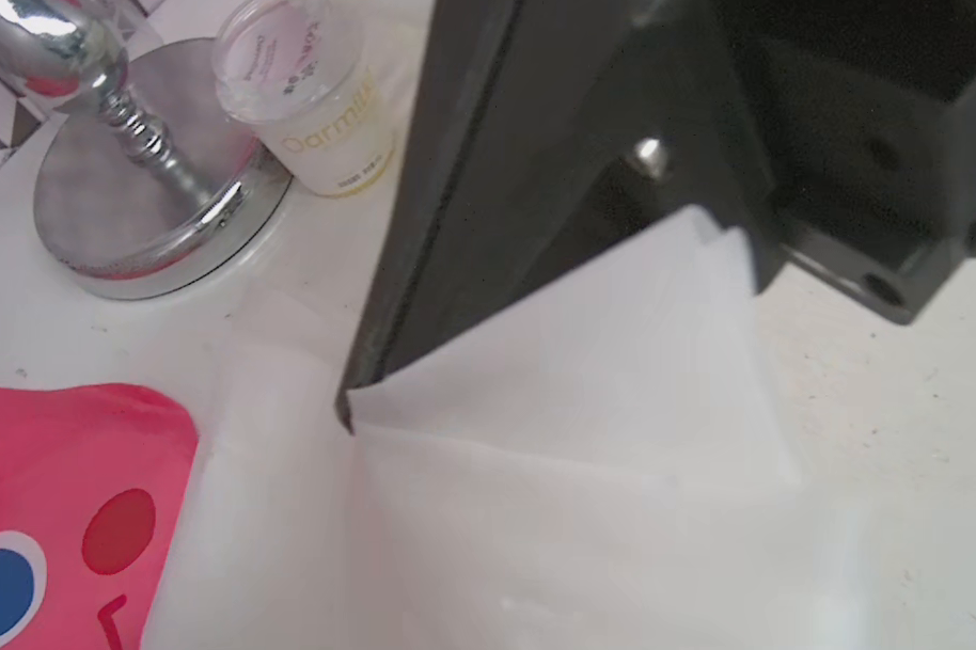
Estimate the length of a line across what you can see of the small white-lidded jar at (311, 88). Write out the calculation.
Physical size ~ 6.1 cm
Edges: (262, 140), (363, 35)
Size in pixels = sqrt((363 - 262)**2 + (140 - 35)**2) = 146 px
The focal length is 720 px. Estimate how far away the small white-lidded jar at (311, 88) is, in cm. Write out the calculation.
Distance = focal length * physical size / size in pixels = 720 * 6.1 / 146 = 30.1 cm
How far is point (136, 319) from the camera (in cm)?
35.4
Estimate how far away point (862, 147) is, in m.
0.096
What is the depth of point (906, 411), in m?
0.237
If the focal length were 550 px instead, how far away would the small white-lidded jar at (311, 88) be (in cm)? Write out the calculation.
Distance = focal length * physical size / size in pixels = 550 * 6.1 / 146 = 23.0 cm
